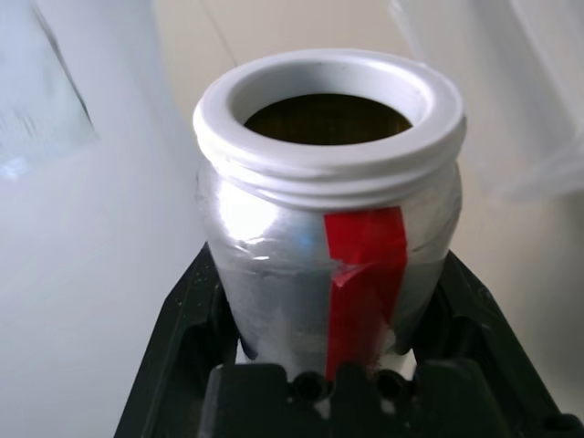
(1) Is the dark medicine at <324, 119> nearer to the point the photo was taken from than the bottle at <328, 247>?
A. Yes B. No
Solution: B
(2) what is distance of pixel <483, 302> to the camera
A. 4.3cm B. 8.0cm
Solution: B
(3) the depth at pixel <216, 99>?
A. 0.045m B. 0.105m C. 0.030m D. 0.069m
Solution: D
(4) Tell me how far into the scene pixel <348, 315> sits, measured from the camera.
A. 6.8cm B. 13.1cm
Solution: A
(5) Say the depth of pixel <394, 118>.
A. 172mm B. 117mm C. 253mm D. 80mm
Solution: D
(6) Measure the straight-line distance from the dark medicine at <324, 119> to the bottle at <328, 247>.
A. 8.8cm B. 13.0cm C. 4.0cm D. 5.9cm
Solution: C
